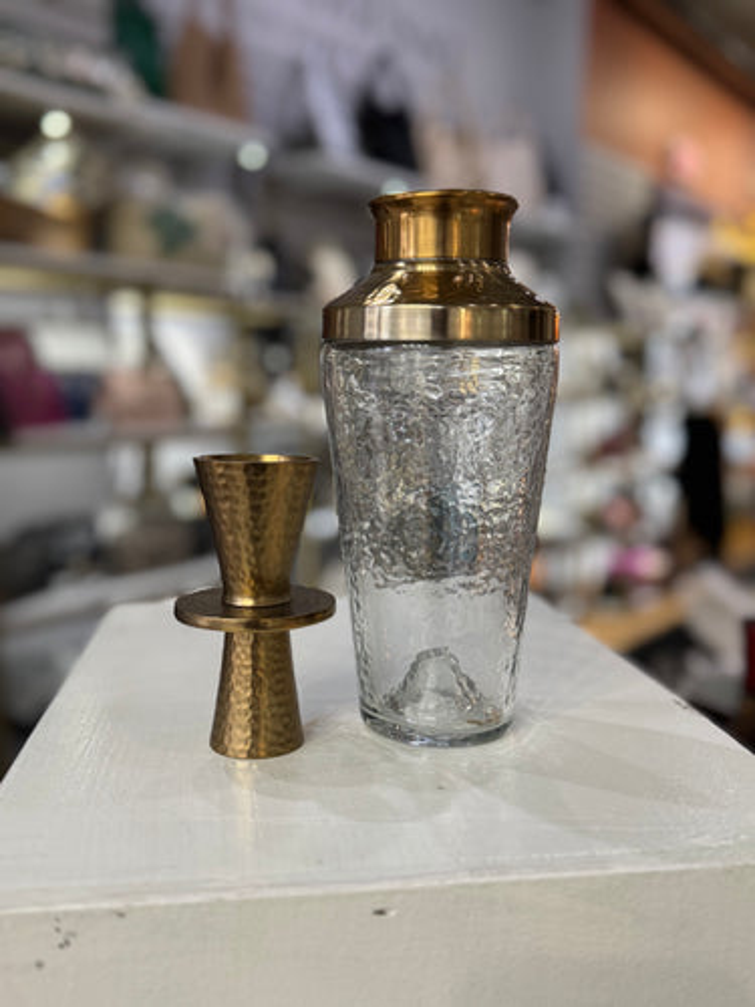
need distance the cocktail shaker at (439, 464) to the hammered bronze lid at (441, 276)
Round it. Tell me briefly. That's roughly 3 in.
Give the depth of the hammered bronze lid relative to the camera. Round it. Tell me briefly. The hammered bronze lid sits about 23 in away.
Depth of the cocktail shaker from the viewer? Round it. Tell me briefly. It's 23 in away.
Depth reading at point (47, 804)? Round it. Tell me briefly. 22 in, roughly.
